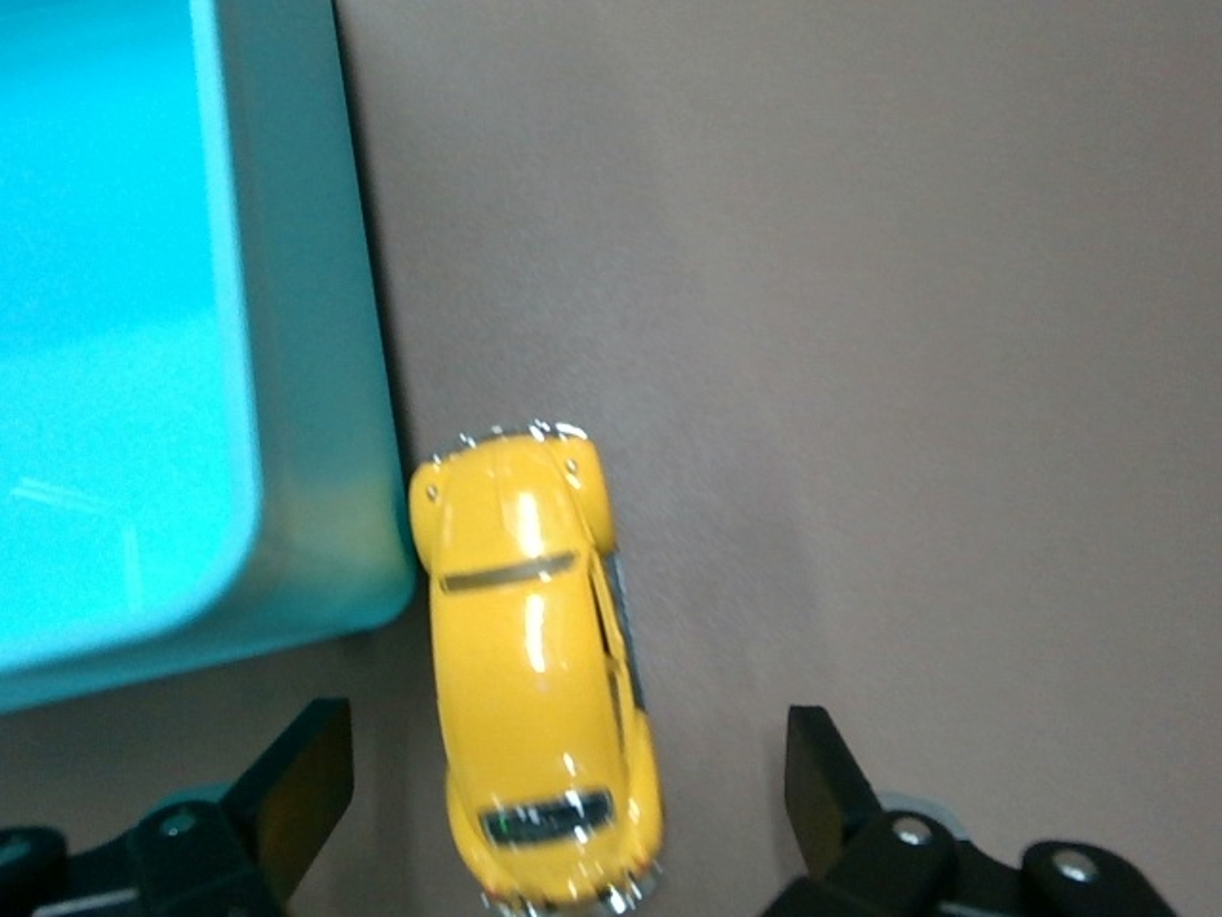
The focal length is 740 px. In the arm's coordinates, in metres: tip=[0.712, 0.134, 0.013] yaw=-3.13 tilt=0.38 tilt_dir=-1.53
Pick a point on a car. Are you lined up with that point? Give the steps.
Car: pixel (554, 791)
Going straight down, the gripper lands at: (570, 746)
Gap right in the picture: about -0.002 m
Gap up in the picture: about -0.007 m
Picture right, in the arm's axes = (cos(yaw), sin(yaw)) = (cos(-3.13), sin(-3.13)) = (-1.000, -0.012)
Picture up, in the arm's axes = (-sin(yaw), cos(yaw)) = (0.012, -1.000)
Move = gap right * picture right + gap up * picture up = -0.002 * (-1.000, -0.012) + (-0.007) * (0.012, -1.000) = (0.002, 0.007) m
Goal = tip + move = (0.712, 0.134) + (0.002, 0.007) = (0.714, 0.141) m
Distance to move = sqrt(0.002^2 + 0.007^2) = 0.007 m
Lined up (within 0.02 m)? 0.007 < 0.02, so yes
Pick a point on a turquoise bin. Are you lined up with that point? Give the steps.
Turquoise bin: pixel (201, 476)
Going straight down, the gripper lands at: (570, 746)
Gap right in the picture: about -0.101 m
Gap up in the picture: about 0.068 m
Picture right, in the arm's axes = (cos(yaw), sin(yaw)) = (cos(-3.13), sin(-3.13)) = (-1.000, -0.012)
Picture up, in the arm's axes = (-sin(yaw), cos(yaw)) = (0.012, -1.000)
Move = gap right * picture right + gap up * picture up = -0.101 * (-1.000, -0.012) + 0.068 * (0.012, -1.000) = (0.102, -0.067) m
Goal = tip + move = (0.712, 0.134) + (0.102, -0.067) = (0.814, 0.067) m
Distance to move = sqrt(0.102^2 + (-0.067)^2) = 0.122 m
Lined up (within 0.02 m)? 0.122 >= 0.02, so no
